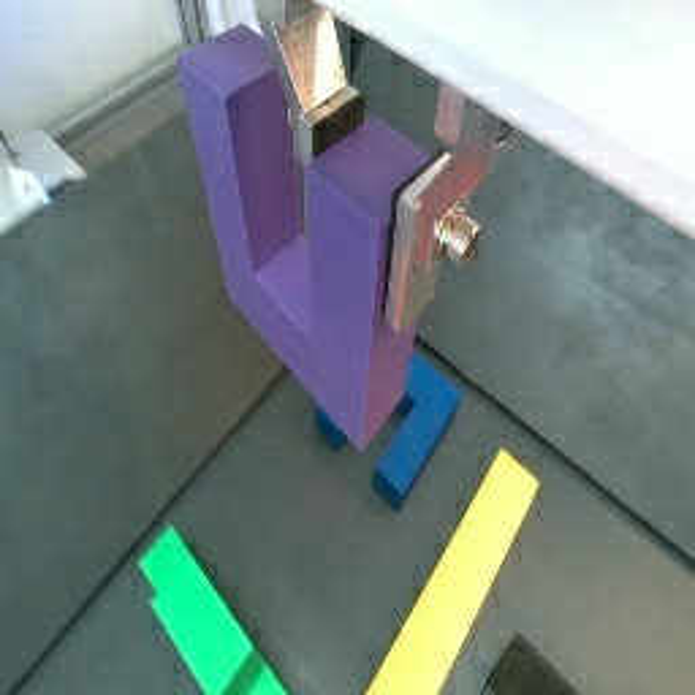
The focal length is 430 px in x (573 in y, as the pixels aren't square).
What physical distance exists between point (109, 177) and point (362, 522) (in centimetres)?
30.6

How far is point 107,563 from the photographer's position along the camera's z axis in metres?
0.350

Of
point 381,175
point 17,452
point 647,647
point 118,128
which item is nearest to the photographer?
point 381,175

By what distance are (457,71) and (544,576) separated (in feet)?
1.214

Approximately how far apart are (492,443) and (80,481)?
14.37 inches

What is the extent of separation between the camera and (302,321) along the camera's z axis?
19.9 cm

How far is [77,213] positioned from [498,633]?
417 mm

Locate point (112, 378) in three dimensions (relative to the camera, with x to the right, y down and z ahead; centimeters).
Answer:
(-18.7, 1.7, 34.9)

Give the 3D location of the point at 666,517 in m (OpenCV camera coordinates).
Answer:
(0.283, 0.108, 0.365)

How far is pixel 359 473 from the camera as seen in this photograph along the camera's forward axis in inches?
15.71

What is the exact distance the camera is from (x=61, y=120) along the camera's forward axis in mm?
405

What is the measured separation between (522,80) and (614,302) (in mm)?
361

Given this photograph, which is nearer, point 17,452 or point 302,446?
point 17,452

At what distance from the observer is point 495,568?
1.068 feet

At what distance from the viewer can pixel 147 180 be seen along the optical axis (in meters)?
0.363

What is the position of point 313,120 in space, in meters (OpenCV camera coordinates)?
(-0.008, -0.055, 0.136)

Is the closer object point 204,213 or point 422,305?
point 422,305

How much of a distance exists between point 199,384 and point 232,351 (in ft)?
0.129

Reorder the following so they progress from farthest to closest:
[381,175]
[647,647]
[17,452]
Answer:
[647,647], [17,452], [381,175]

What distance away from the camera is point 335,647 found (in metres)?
0.333

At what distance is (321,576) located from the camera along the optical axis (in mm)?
357

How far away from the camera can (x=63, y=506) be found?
330 millimetres

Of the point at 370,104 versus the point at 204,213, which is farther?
the point at 370,104
